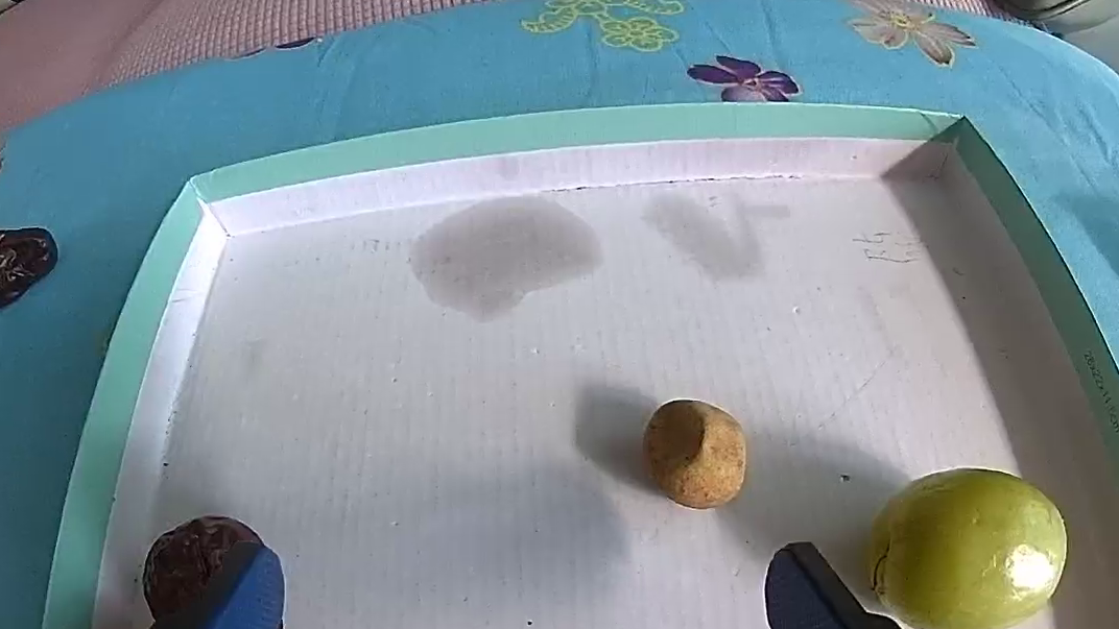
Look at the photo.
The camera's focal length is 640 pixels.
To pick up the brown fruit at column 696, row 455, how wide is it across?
2.4 cm.
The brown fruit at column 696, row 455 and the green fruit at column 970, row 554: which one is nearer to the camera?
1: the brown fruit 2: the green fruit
2
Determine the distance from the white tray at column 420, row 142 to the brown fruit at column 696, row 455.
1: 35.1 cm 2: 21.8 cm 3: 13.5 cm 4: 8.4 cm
3
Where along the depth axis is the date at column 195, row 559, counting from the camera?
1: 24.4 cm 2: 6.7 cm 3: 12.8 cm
3
